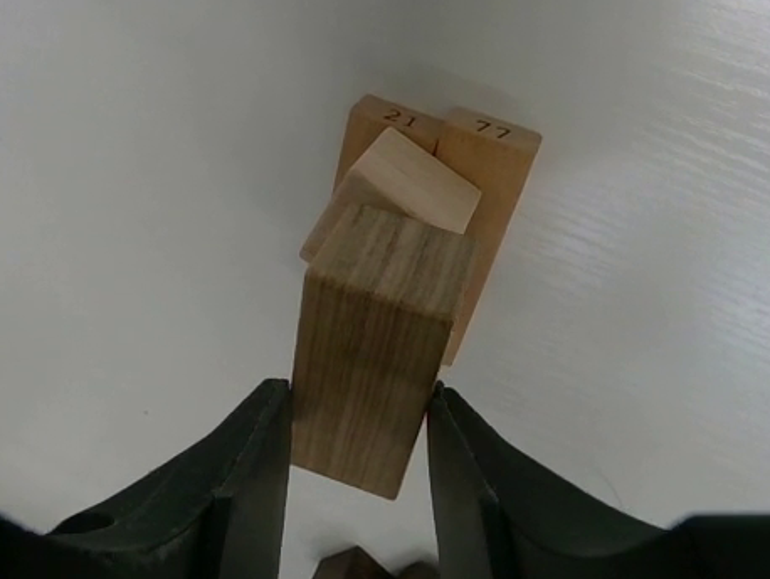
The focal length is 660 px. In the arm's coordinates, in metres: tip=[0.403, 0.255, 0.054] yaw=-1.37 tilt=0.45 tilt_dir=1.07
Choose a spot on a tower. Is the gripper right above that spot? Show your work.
Tower: pixel (449, 165)
Spot straight below the gripper: (356, 395)
Error right in the picture ~ 0.006 m
Error up in the picture ~ 0.035 m
Picture right, in the arm's axes = (cos(yaw), sin(yaw)) = (cos(-1.37), sin(-1.37)) = (0.199, -0.980)
Picture up, in the arm's axes = (-sin(yaw), cos(yaw)) = (0.980, 0.199)
Move = error right * picture right + error up * picture up = 0.006 * (0.199, -0.980) + 0.035 * (0.980, 0.199) = (0.035, 0.001) m
Target = tip + move = (0.403, 0.255) + (0.035, 0.001) = (0.438, 0.256) m
Length of the move = sqrt(0.035**2 + 0.001**2) = 0.035 m
Lined up (within 0.02 m)? 0.035 >= 0.02, so no
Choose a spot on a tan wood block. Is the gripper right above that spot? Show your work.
Tan wood block: pixel (365, 344)
Spot straight below the gripper: (356, 395)
Error right in the picture ~ 0.005 m
Error up in the picture ~ 0.021 m
Picture right, in the arm's axes = (cos(yaw), sin(yaw)) = (cos(-1.37), sin(-1.37)) = (0.199, -0.980)
Picture up, in the arm's axes = (-sin(yaw), cos(yaw)) = (0.980, 0.199)
Move = error right * picture right + error up * picture up = 0.005 * (0.199, -0.980) + 0.021 * (0.980, 0.199) = (0.022, -0.001) m
Target = tip + move = (0.403, 0.255) + (0.022, -0.001) = (0.425, 0.254) m
Length of the move = sqrt(0.022**2 + (-0.001)**2) = 0.022 m
Lined up (within 0.02 m)? 0.022 >= 0.02, so no
